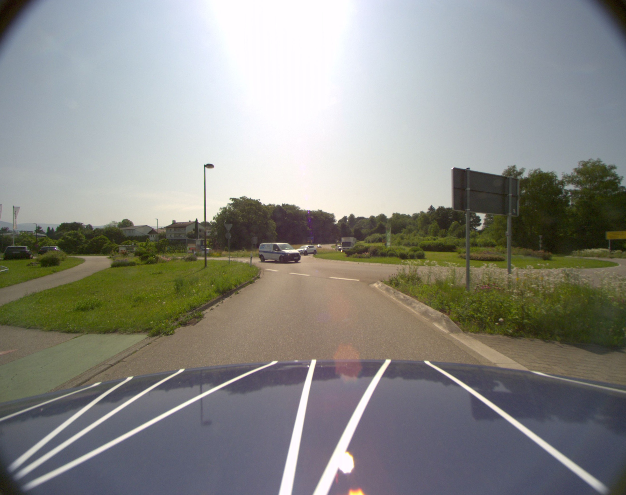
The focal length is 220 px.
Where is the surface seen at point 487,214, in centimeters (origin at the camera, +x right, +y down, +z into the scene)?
(469, -95, 595)

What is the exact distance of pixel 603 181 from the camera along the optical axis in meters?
41.0

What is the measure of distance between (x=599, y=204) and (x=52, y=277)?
74381 millimetres

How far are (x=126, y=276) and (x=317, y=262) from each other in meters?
14.0

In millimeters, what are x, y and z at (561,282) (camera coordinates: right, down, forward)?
(6609, 866, 5872)

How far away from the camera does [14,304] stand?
809 centimetres

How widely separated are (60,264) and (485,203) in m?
30.3

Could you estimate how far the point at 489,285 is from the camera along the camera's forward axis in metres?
6.26

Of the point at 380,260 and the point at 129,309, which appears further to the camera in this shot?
the point at 380,260

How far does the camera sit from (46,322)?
5.30 meters

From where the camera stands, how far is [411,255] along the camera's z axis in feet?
65.4

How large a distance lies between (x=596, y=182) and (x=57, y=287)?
247ft

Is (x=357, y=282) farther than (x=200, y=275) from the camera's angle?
No

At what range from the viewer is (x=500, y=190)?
611 centimetres

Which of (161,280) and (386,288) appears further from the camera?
(161,280)

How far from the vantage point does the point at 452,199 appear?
5.59 meters

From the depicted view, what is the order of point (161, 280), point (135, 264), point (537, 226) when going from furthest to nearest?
1. point (537, 226)
2. point (135, 264)
3. point (161, 280)

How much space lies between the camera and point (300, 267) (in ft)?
53.5

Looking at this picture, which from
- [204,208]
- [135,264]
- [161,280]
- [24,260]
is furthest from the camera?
[24,260]

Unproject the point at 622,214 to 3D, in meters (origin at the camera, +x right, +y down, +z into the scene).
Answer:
(57.29, -6.66, 40.79)

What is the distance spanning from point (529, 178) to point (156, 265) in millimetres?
63350

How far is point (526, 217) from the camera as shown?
45.6 meters

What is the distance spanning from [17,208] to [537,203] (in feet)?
298
